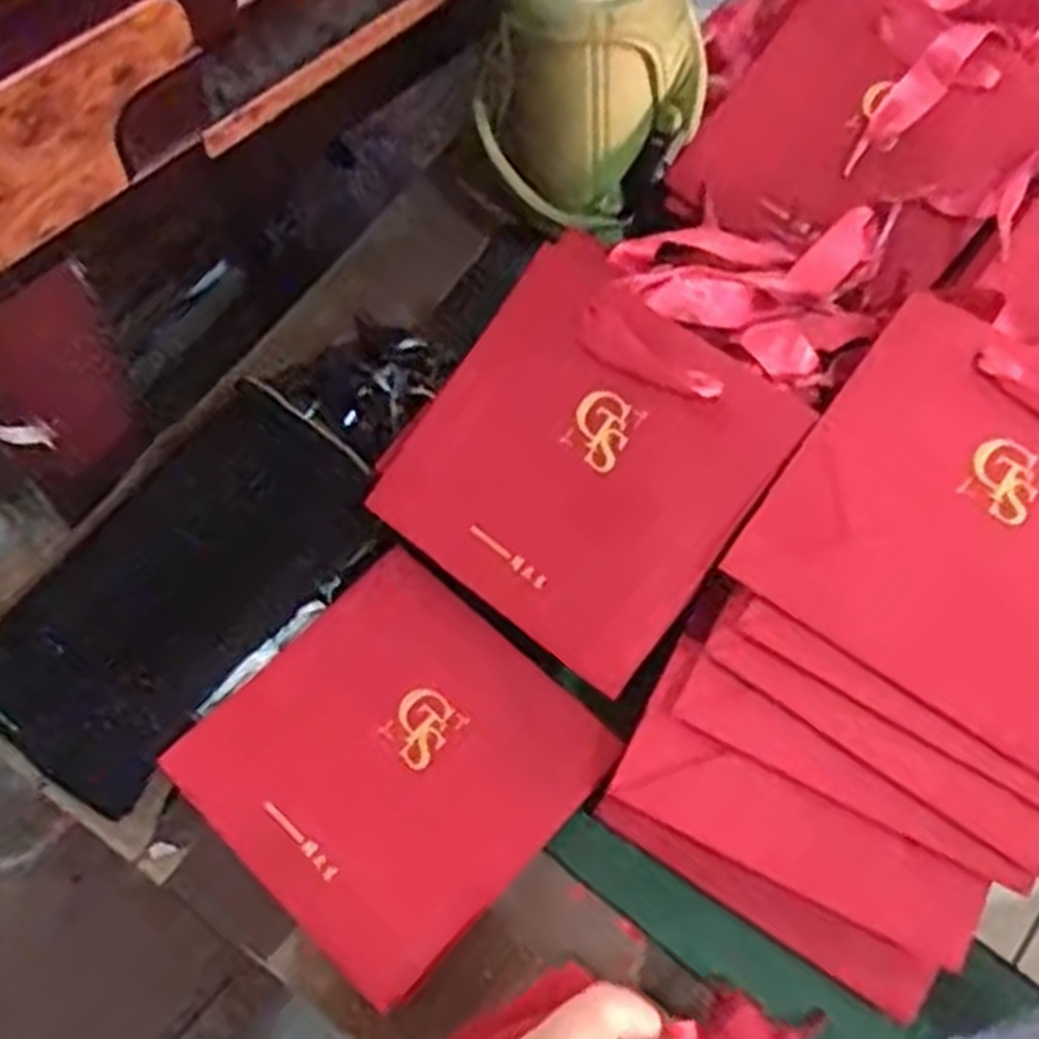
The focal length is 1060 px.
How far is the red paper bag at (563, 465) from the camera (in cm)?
44.3
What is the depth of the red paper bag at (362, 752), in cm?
44.3
